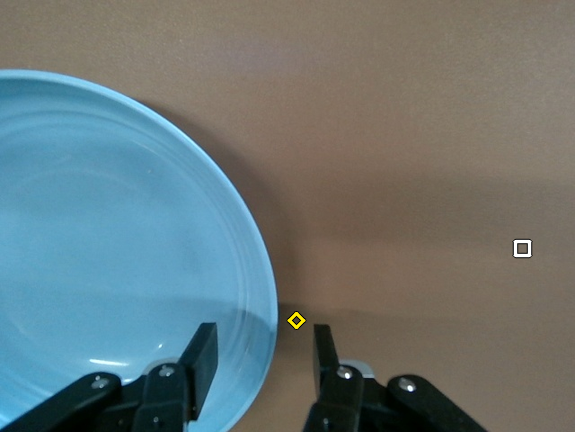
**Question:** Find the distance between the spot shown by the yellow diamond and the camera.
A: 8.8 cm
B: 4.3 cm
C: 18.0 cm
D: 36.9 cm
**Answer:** C: 18.0 cm

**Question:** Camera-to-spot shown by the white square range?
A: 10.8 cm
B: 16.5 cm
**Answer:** B: 16.5 cm

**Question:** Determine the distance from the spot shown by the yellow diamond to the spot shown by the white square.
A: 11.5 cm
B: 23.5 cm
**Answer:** A: 11.5 cm

